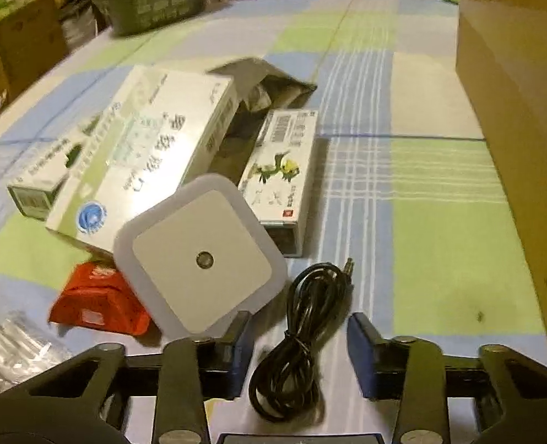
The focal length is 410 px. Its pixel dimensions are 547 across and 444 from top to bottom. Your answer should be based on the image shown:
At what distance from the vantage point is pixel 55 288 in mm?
228

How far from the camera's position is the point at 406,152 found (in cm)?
28.7

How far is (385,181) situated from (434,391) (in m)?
0.21

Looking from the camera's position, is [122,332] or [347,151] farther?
[347,151]

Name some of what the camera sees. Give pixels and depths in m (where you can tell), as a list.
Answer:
- white square plug-in light (202, 261): 0.175 m
- coiled black cable (296, 338)
- small printed box (285, 168): 0.243 m

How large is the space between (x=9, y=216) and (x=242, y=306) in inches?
9.44

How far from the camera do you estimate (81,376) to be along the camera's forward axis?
0.08 metres

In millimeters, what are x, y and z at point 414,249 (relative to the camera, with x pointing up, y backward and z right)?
(-15, -220, 78)

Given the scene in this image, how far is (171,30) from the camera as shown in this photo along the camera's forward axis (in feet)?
1.91

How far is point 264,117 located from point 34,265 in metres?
0.20

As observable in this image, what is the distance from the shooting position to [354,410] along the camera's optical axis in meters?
0.16

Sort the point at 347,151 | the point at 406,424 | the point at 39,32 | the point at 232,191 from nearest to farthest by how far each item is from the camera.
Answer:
the point at 406,424
the point at 232,191
the point at 347,151
the point at 39,32

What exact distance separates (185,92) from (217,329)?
0.14 meters

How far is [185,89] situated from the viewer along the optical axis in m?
0.23

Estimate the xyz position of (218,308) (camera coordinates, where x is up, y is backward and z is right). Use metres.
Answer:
(-0.036, -0.171, -0.023)

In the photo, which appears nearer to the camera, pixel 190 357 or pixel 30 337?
pixel 190 357

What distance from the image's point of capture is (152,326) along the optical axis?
19.8 cm

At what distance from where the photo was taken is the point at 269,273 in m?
0.19
